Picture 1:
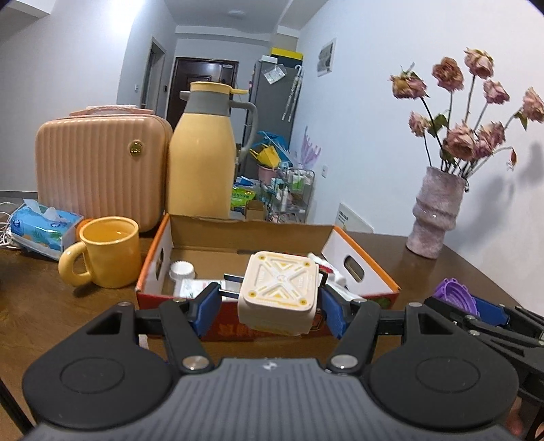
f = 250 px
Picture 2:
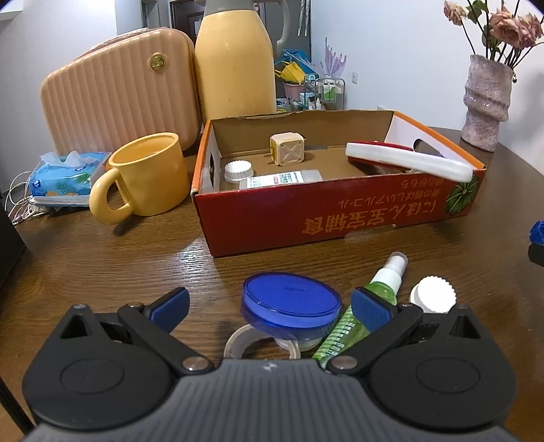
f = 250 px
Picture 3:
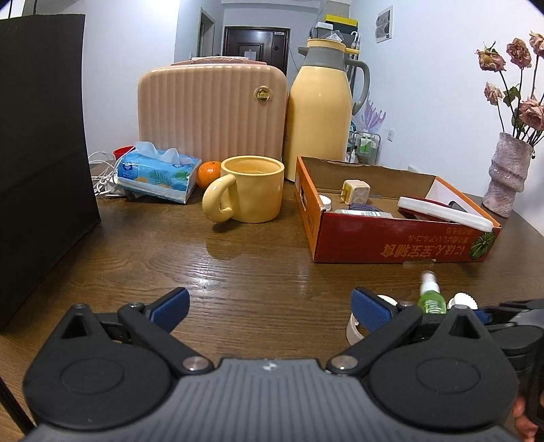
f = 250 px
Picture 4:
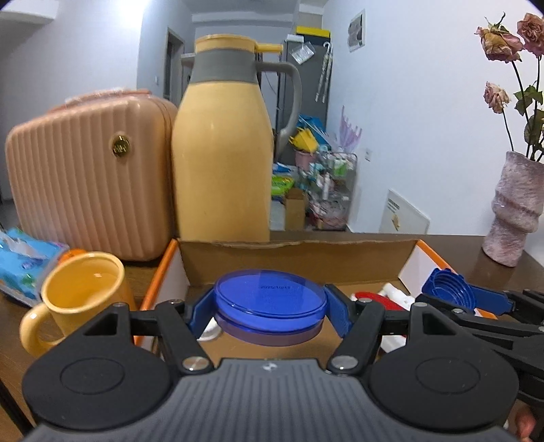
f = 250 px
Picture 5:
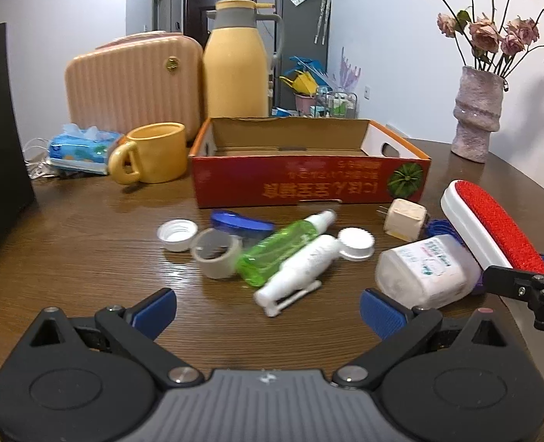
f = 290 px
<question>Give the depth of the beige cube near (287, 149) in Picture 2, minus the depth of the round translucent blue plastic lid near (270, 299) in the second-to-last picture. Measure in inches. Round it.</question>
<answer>9</answer>
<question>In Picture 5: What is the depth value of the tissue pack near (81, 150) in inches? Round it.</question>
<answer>17</answer>
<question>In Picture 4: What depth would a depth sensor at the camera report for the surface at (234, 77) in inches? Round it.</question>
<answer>10</answer>
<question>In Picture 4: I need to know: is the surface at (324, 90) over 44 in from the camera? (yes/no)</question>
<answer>yes</answer>
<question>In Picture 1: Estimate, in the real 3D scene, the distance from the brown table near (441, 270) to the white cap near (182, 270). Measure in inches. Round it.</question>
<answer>24</answer>
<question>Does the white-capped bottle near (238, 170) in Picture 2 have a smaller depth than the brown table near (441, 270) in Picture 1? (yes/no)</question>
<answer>yes</answer>
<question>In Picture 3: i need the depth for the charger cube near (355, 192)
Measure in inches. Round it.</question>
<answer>17</answer>
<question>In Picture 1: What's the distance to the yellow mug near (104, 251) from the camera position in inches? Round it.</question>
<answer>11</answer>
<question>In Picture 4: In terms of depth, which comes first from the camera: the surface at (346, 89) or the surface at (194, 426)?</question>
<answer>surface at (194, 426)</answer>
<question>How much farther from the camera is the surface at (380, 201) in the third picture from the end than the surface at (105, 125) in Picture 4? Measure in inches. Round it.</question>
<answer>10</answer>
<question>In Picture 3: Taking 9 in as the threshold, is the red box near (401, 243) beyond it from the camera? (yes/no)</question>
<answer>yes</answer>
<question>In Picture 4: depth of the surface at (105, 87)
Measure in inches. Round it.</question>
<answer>74</answer>
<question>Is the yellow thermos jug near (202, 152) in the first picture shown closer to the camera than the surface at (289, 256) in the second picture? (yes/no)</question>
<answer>no</answer>
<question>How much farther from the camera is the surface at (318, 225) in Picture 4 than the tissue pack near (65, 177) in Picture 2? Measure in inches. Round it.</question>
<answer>71</answer>
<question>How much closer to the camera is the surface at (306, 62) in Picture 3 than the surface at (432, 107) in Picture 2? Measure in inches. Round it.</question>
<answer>18</answer>
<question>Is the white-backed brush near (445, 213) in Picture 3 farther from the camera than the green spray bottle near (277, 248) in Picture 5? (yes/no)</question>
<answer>yes</answer>
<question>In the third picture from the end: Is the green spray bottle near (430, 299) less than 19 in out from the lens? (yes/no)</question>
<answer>yes</answer>
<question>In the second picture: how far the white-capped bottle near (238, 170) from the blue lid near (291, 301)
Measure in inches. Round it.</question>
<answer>9</answer>
